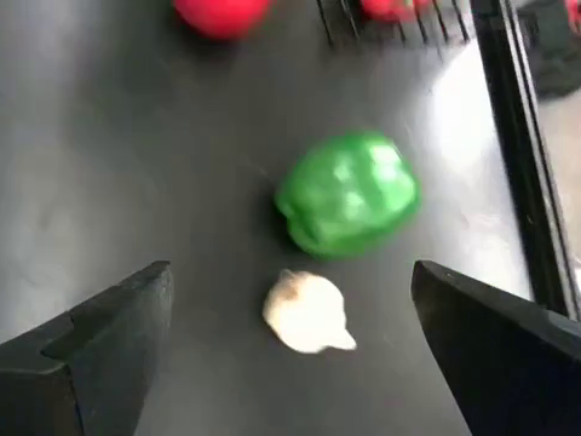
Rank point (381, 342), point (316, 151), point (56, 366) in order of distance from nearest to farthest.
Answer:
point (56, 366) < point (316, 151) < point (381, 342)

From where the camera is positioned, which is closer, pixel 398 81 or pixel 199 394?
pixel 199 394

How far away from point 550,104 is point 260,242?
6.218 feet

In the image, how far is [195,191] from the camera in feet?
0.85

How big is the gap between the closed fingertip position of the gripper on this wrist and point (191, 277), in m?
0.16

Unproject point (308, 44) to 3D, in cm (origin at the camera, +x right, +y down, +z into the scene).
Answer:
(1.4, -13.9, 31.5)

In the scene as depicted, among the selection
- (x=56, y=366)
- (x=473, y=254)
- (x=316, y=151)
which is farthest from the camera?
(x=473, y=254)

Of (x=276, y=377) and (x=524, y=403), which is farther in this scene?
(x=276, y=377)

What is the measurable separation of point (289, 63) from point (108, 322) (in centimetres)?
27.6

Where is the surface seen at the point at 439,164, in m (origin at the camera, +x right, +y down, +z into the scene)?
(0.128, -0.046, 0.345)

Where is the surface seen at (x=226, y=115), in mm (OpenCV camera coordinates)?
(-46, -73, 278)

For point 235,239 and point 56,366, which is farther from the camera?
point 235,239

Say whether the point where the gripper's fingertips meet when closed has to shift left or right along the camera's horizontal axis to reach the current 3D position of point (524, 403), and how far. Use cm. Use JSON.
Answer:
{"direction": "right", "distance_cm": 3.7}

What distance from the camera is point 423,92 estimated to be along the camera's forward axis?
353 mm

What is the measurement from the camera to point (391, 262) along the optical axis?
1.011 ft

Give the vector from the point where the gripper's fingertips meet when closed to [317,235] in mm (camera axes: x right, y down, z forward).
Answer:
(12, -7, 125)

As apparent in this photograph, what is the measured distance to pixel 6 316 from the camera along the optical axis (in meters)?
0.21

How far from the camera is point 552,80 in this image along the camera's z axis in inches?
59.90

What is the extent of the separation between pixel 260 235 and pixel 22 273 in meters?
0.14

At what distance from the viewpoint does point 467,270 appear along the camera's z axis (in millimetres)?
335

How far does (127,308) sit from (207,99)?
225mm

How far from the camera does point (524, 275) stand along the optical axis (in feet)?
1.18

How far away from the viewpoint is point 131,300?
78 mm

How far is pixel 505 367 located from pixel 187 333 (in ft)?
0.66

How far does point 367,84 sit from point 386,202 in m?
0.14

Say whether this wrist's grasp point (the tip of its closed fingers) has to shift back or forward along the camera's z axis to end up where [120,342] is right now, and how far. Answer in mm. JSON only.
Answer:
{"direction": "back", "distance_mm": 37}

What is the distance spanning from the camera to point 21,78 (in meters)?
0.23
